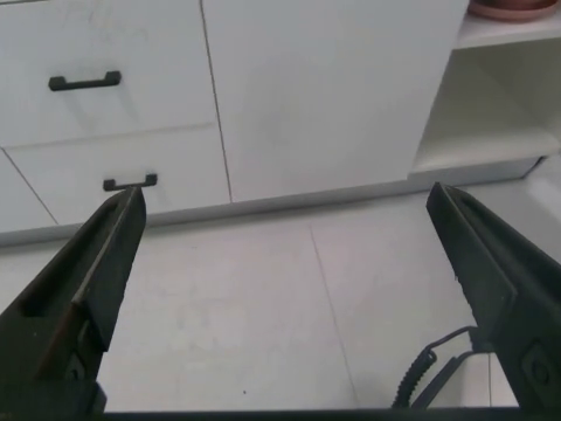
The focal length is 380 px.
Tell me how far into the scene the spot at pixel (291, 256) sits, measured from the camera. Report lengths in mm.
It's roughly 833 millimetres from the lens.
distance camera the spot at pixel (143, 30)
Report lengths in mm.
It's 497 millimetres away.
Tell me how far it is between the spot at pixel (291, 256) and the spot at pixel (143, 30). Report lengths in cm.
Roughly 52.1 centimetres.
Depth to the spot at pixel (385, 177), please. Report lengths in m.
The spot at pixel (385, 177) sits about 0.822 metres away.
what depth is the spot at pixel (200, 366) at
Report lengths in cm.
68.3 centimetres or so.
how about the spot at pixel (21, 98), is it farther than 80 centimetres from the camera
nope
